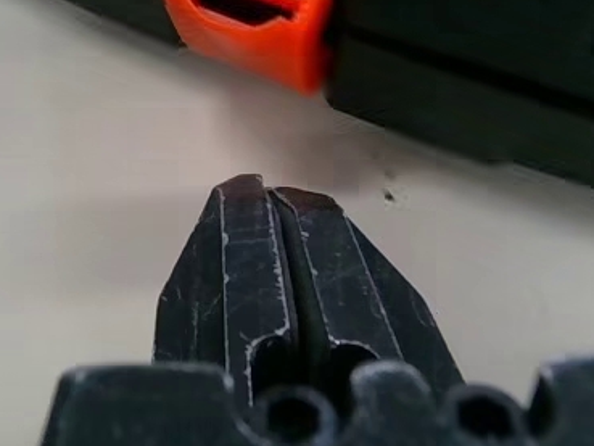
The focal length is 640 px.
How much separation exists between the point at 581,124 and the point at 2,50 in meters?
0.129

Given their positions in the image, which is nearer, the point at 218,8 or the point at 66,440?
the point at 66,440

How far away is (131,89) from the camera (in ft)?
0.476

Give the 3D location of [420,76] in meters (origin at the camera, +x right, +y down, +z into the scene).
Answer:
(0.024, -0.028, 0.124)

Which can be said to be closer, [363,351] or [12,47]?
[363,351]

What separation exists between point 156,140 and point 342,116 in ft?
0.139

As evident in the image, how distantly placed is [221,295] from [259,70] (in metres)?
0.065

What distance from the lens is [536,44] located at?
0.111 m

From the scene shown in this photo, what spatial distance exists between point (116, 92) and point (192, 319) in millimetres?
92

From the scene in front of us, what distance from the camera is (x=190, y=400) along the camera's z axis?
5.7 centimetres

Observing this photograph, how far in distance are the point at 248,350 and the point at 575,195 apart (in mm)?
104

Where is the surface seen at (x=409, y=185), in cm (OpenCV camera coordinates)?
(2.5, -0.9, 14.5)

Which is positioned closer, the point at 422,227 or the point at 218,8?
the point at 218,8

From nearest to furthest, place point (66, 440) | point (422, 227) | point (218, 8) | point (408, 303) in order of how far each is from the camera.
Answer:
point (66, 440)
point (408, 303)
point (218, 8)
point (422, 227)

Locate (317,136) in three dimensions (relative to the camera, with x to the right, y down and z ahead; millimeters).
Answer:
(5, -20, 146)

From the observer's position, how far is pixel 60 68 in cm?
14.6

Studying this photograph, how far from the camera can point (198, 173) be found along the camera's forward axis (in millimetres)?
136

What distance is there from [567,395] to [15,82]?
0.435 ft

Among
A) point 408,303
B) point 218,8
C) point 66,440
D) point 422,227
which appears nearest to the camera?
point 66,440

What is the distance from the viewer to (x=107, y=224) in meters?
0.137

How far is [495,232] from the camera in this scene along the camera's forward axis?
0.145m

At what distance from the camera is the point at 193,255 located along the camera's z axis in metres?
0.077

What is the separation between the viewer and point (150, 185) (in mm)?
133
